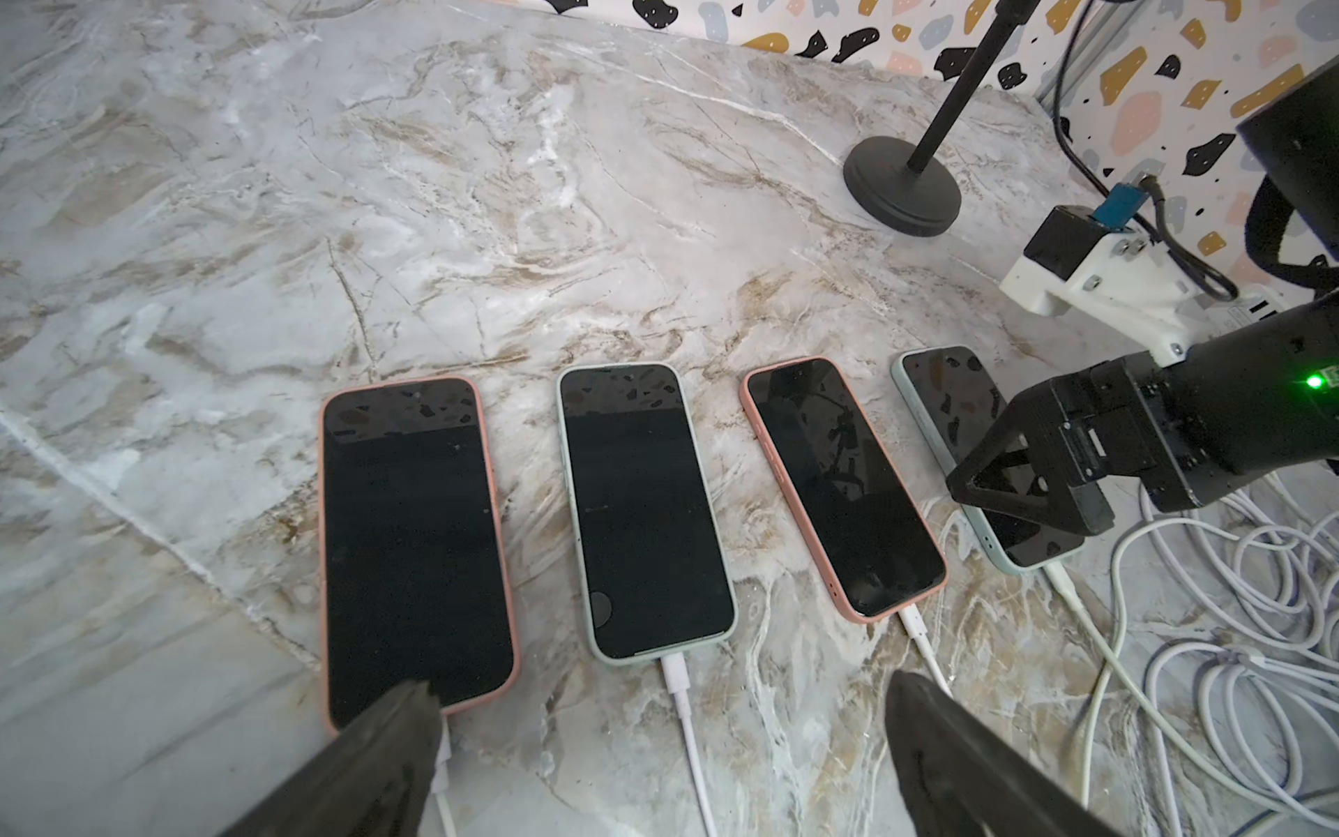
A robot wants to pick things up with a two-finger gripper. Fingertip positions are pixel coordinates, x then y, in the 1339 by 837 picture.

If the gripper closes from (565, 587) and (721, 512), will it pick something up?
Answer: Yes

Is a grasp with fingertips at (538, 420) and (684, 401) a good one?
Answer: No

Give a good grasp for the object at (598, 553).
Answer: [[557, 549], [725, 520]]

